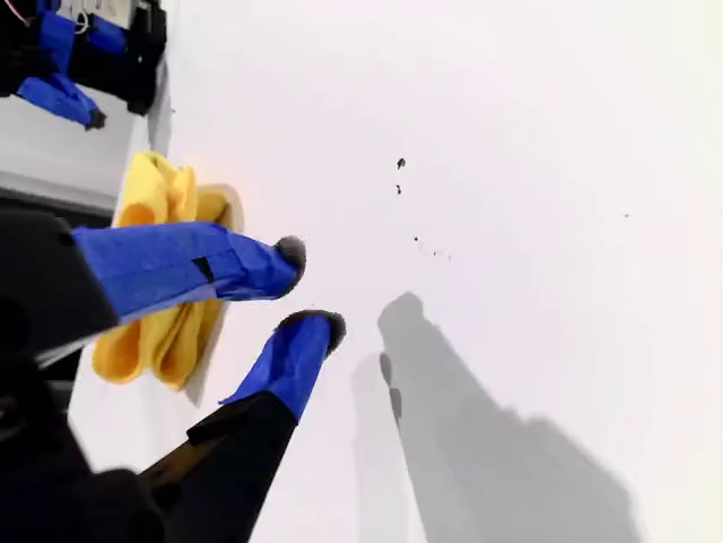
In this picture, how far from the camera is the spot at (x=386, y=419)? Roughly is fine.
149 mm or so.
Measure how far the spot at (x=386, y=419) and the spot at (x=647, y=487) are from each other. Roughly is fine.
Roughly 73 mm.
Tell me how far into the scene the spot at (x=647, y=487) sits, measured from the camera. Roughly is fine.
91 mm, roughly.
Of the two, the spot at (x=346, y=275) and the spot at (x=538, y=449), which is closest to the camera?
The spot at (x=538, y=449) is nearer.
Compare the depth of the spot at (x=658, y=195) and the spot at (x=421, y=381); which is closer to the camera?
The closer one is the spot at (x=658, y=195).
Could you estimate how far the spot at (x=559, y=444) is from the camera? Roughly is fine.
Its depth is about 105 mm.
